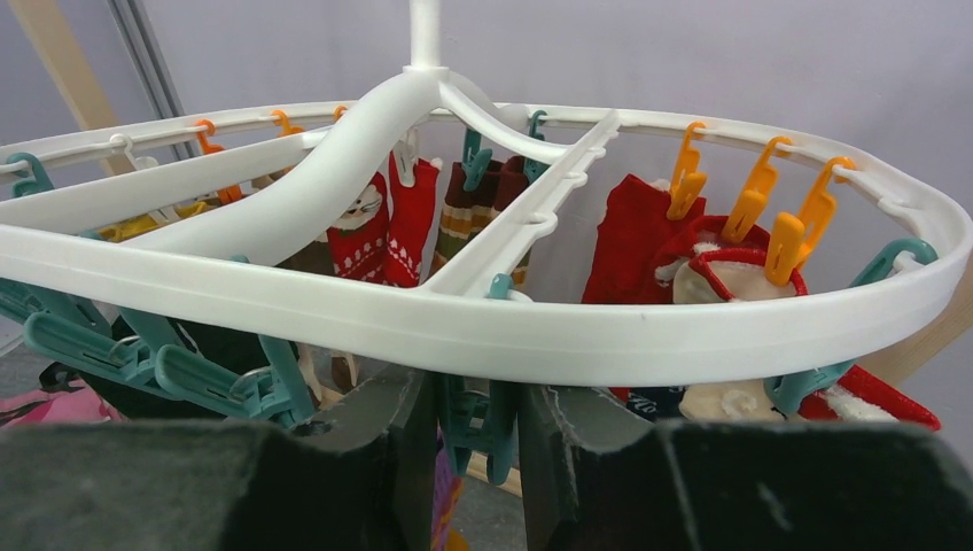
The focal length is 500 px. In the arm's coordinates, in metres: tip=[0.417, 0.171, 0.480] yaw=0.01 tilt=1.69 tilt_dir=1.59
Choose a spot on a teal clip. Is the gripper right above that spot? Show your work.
Teal clip: at (477, 416)
Spot straight below the gripper: (478, 332)
Gap right in the image ≈ 0.000 m
Gap up in the image ≈ -0.033 m
Image right, in the arm's axes = (cos(yaw), sin(yaw)) = (cos(0.01), sin(0.01)) = (1.000, 0.010)
Image up, in the arm's axes = (-sin(yaw), cos(yaw)) = (-0.010, 1.000)
Move = gap right × image right + gap up × image up = 0.000 × (1.000, 0.010) + (-0.033) × (-0.010, 1.000) = (0.000, -0.033) m
New position = tip + move = (0.417, 0.171) + (0.000, -0.033) = (0.417, 0.138) m
Distance to move = √(0.000² + (-0.033)²) = 0.033 m
Lined up (within 0.02 m)? 0.033 ≥ 0.02, so no
